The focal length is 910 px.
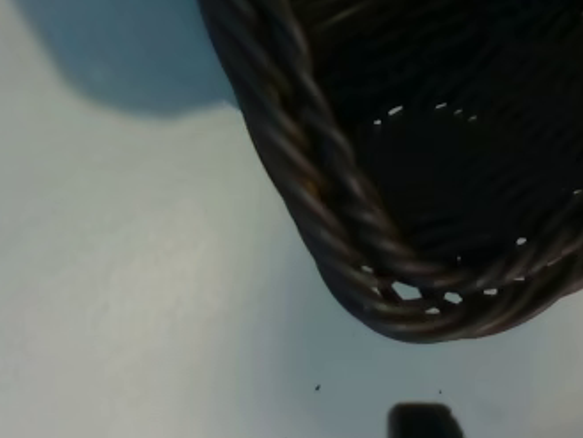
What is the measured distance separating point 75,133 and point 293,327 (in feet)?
0.268

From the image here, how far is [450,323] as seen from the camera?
0.180 meters

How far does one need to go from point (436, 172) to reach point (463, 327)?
1.62 inches

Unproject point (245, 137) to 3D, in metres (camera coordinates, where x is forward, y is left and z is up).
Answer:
(0.233, 0.012, 0.021)

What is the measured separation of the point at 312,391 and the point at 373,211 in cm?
10.5

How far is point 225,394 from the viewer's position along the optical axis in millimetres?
252

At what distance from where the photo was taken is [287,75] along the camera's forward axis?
0.519 feet

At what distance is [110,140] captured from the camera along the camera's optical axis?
0.718 ft

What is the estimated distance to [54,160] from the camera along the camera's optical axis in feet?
0.704

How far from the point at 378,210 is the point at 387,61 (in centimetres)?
6.8

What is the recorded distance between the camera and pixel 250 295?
9.69 inches

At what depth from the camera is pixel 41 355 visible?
0.227m

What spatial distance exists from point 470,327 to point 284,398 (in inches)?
3.60

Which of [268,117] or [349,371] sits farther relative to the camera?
[349,371]

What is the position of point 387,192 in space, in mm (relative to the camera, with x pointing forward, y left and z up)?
(203, -21, 6)

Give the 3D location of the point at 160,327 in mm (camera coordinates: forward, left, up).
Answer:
(238, 34, -28)

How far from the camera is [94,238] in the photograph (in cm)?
22.4

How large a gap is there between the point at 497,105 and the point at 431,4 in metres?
0.031

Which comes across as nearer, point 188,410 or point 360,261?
point 360,261

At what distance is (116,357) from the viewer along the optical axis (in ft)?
0.772
